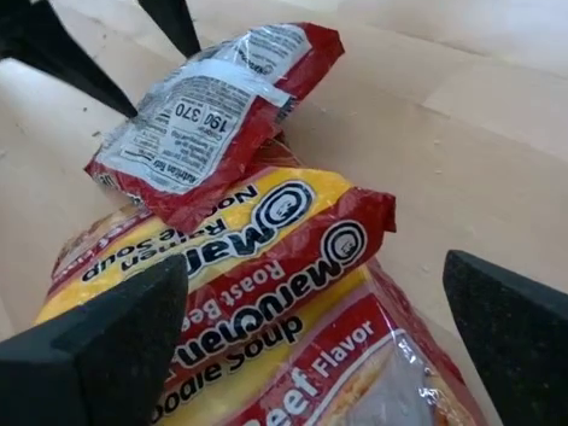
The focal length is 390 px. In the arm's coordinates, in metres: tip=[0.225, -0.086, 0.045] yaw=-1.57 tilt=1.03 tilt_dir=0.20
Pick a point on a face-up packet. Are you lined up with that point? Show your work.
Face-up packet: at (244, 263)
Going straight down, the gripper lands at: (318, 278)
Gap right in the picture ~ -0.020 m
Gap up in the picture ~ 0.005 m
Picture right, in the arm's axes = (cos(yaw), sin(yaw)) = (cos(-1.57), sin(-1.57)) = (0.001, -1.000)
Picture up, in the arm's axes = (-sin(yaw), cos(yaw)) = (1.000, 0.001)
Move = gap right * picture right + gap up * picture up = -0.020 * (0.001, -1.000) + 0.005 * (1.000, 0.001) = (0.005, 0.020) m
Target = tip + move = (0.225, -0.086) + (0.005, 0.020) = (0.230, -0.066) m
Distance to move = sqrt(0.005**2 + 0.020**2) = 0.021 m
Lined up (within 0.02 m)? 0.021 >= 0.02, so no
